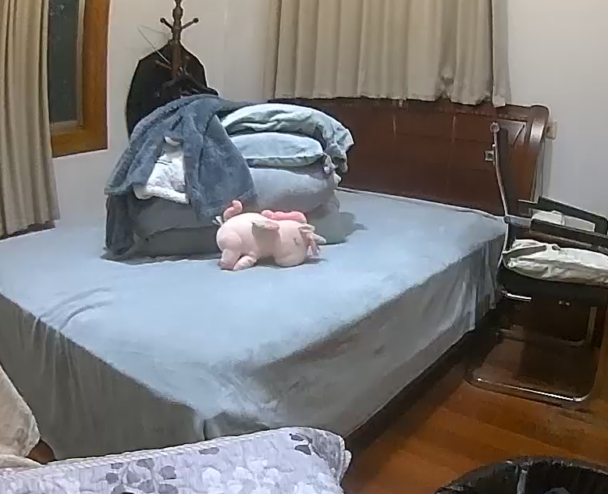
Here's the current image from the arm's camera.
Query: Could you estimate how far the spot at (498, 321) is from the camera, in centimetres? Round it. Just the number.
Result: 207
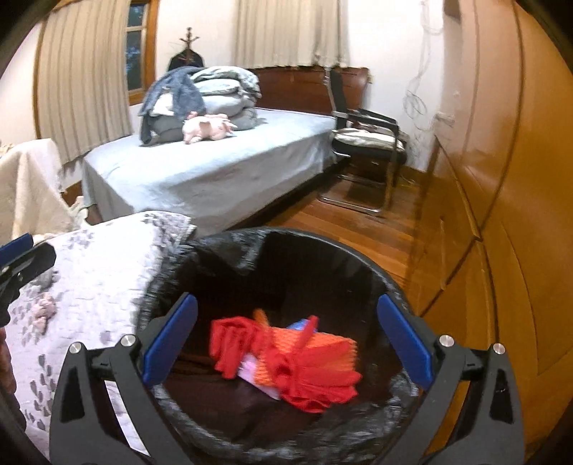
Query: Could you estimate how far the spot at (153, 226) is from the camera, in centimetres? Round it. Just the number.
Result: 39
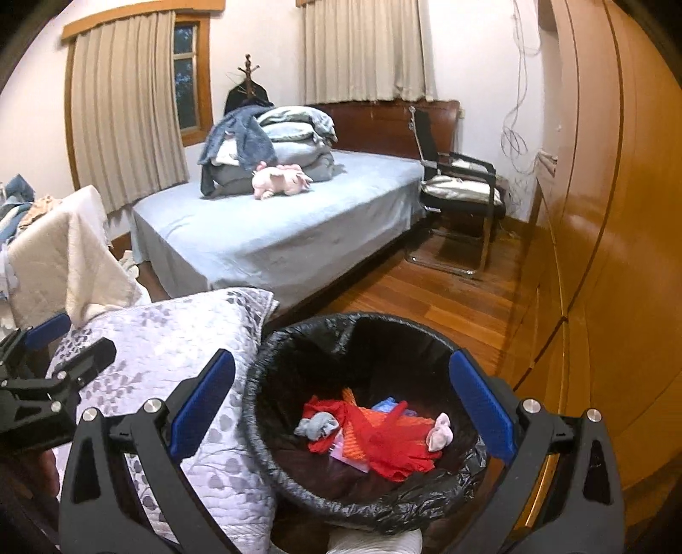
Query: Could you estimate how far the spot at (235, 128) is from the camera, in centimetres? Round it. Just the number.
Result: 123
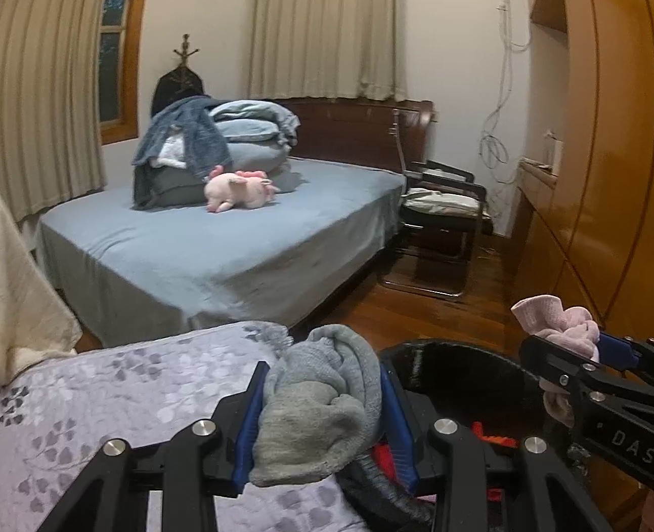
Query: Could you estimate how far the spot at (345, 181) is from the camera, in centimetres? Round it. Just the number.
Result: 175
